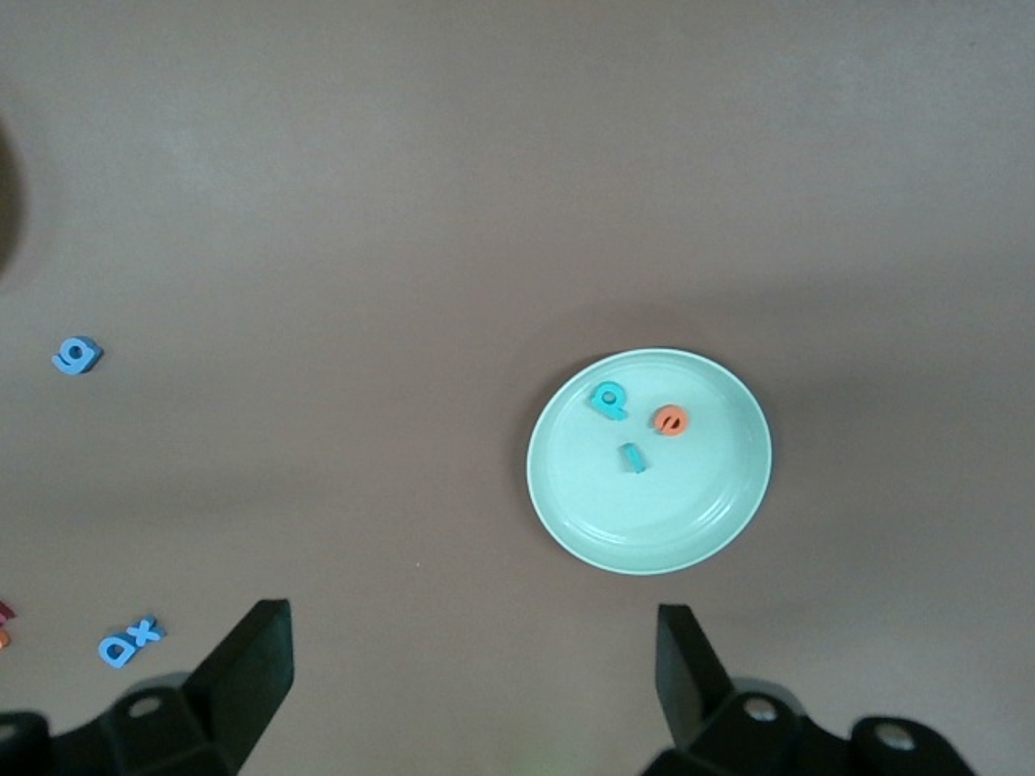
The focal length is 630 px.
Operator: I'm about to grab the blue plate. How wide is it?
Robot: roughly 19.6 cm
